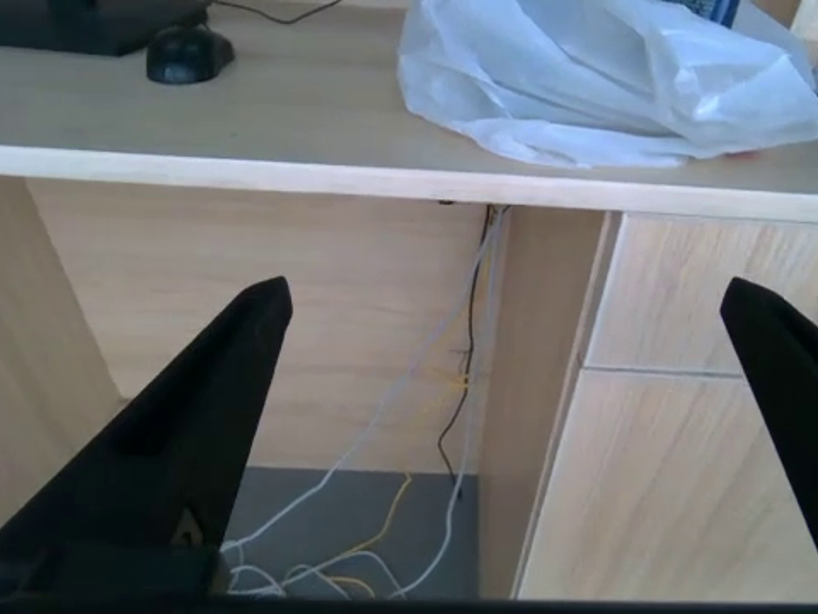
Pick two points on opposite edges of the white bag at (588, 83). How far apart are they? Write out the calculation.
Real size ≈ 24.6 cm
Endpoints: (401, 83), (812, 83)
Size in pixels = 812 - 401 = 411 px
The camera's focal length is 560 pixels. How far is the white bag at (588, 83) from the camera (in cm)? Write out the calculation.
Depth = focal length · real size / size in pixels = 560 · 24.6 / 411 = 33.5 cm
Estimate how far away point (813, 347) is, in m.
0.104
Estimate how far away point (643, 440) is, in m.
0.467
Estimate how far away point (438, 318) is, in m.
0.969
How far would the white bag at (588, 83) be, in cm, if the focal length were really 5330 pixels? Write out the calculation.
Depth = focal length · real size / size in pixels = 5330 · 24.6 / 411 = 319.0 cm
